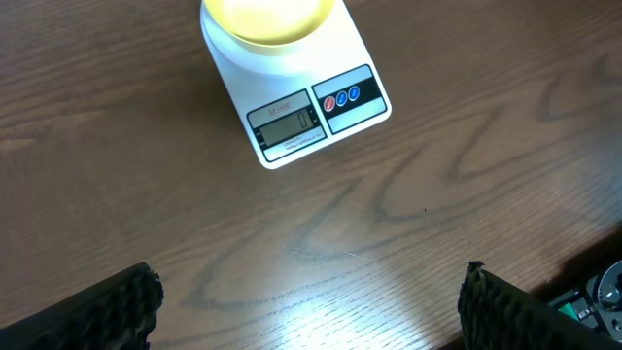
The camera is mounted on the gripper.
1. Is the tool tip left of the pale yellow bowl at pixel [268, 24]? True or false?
false
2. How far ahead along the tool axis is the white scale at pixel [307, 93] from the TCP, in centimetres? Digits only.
25.9
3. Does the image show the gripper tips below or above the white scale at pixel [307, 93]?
below
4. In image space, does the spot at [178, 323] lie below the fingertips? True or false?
true
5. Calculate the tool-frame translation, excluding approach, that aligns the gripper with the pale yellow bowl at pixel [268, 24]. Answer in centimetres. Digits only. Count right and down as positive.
-4.4, -6.9
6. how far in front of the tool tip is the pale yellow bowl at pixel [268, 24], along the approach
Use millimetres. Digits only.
271
